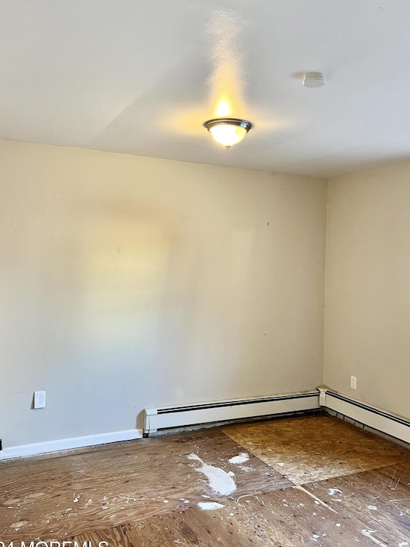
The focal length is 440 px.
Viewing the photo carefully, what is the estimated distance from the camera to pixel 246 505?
2.53 meters

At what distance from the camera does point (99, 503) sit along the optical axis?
249 cm

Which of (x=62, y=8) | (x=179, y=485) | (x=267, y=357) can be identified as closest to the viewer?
(x=62, y=8)

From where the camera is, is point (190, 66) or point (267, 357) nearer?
point (190, 66)

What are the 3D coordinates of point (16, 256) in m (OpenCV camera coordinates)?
(-1.34, -0.12, 3.08)

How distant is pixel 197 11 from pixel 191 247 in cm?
234

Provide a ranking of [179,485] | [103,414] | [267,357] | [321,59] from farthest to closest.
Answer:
[267,357]
[103,414]
[179,485]
[321,59]

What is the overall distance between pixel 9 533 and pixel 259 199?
9.79 feet

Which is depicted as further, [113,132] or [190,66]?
[113,132]

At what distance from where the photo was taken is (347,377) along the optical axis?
3972mm

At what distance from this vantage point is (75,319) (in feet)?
10.7

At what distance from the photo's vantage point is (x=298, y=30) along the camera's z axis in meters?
1.48

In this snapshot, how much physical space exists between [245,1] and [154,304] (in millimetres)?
2503

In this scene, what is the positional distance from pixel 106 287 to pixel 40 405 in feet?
3.15

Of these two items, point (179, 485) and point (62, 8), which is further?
point (179, 485)

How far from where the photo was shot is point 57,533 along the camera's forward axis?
2.22m

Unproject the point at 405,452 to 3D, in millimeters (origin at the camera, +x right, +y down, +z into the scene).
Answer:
(1484, 1319, 3293)

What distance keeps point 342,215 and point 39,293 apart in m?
2.70

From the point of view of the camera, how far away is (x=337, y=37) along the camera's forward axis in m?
1.52

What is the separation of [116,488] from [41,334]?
1183mm

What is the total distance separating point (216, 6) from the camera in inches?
52.9

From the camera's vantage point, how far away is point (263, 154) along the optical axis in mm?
3288

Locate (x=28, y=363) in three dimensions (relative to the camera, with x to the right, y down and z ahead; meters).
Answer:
(-1.26, 0.64, 3.13)
